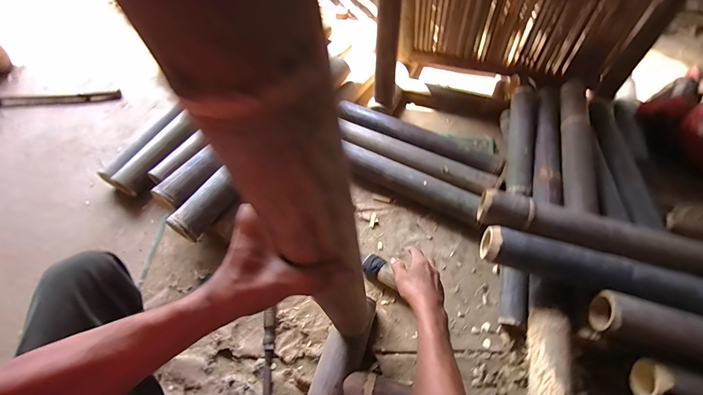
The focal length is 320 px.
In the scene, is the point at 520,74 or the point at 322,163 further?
the point at 520,74

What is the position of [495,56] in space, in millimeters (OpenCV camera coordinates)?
(460, -451, 1021)

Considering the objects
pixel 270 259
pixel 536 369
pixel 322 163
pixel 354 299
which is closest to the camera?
pixel 322 163

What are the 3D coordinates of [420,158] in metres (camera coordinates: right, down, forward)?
(0.190, -0.108, 0.876)

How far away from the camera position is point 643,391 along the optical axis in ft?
1.63

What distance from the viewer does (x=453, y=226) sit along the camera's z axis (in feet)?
2.64

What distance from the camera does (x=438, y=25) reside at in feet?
3.34

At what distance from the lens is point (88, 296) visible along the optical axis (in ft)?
1.50

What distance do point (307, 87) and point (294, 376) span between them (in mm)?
674

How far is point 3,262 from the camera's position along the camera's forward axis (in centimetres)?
85.0

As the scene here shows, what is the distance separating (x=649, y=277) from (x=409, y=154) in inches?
21.67

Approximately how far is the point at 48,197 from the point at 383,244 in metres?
1.00

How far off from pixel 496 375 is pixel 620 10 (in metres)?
0.92

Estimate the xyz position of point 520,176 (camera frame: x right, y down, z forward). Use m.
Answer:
(0.418, -0.053, 0.791)

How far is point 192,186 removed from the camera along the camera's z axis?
783 millimetres

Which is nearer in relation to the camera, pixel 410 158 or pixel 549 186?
pixel 549 186

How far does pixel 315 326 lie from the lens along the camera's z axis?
2.323 feet

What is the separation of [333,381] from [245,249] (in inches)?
16.86

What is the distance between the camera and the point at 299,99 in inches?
4.83

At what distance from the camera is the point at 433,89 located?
1.10 meters

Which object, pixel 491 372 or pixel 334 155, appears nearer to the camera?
pixel 334 155

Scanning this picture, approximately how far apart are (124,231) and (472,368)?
93.0cm

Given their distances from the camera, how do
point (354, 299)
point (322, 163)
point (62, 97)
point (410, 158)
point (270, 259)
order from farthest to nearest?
point (62, 97) > point (410, 158) > point (354, 299) > point (270, 259) > point (322, 163)
